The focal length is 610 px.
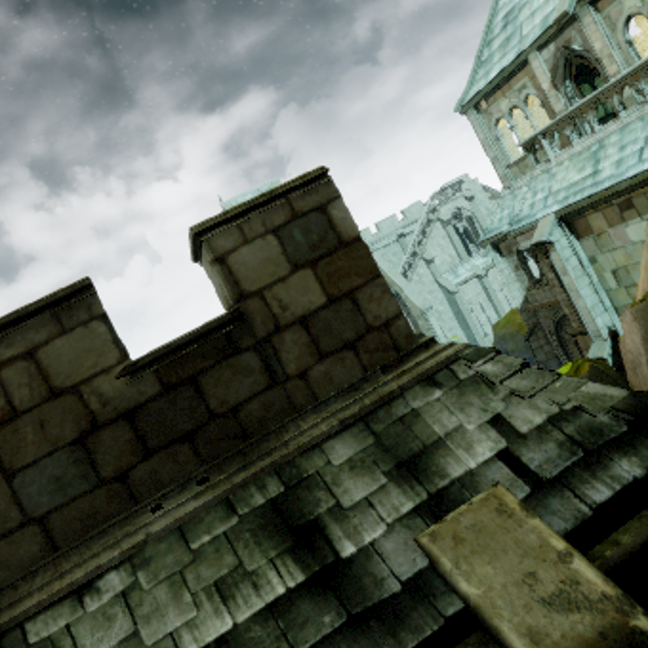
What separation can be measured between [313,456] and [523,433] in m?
1.73

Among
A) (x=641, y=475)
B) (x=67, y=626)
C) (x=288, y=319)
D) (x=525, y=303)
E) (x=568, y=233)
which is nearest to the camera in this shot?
(x=67, y=626)

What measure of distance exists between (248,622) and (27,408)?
7.81ft

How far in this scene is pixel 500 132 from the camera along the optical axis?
26179 millimetres

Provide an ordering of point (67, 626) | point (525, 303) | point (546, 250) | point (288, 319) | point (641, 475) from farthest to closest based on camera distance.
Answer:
point (525, 303), point (546, 250), point (288, 319), point (641, 475), point (67, 626)

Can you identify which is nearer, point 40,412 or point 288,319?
point 40,412

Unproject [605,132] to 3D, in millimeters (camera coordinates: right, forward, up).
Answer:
(8210, 18727, 5623)

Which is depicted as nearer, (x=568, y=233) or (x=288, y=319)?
(x=288, y=319)

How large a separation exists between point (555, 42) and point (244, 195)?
32.8 meters

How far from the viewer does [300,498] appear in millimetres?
4830

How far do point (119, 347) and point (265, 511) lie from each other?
181 centimetres

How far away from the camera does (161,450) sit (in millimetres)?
4968

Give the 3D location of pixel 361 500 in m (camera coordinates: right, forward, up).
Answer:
(0.28, 4.81, -1.39)

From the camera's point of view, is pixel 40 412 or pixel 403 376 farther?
pixel 403 376

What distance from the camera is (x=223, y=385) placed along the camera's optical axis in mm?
5188

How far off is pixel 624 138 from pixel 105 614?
60.4 feet

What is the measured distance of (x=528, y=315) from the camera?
27984mm

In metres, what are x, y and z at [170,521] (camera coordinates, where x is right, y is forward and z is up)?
(-1.23, 4.72, -1.57)

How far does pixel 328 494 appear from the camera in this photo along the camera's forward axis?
4842 mm

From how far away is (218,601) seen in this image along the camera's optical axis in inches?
172

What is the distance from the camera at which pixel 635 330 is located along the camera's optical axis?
15.7m

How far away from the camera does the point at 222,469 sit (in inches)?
199

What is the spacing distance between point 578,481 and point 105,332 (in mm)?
3919
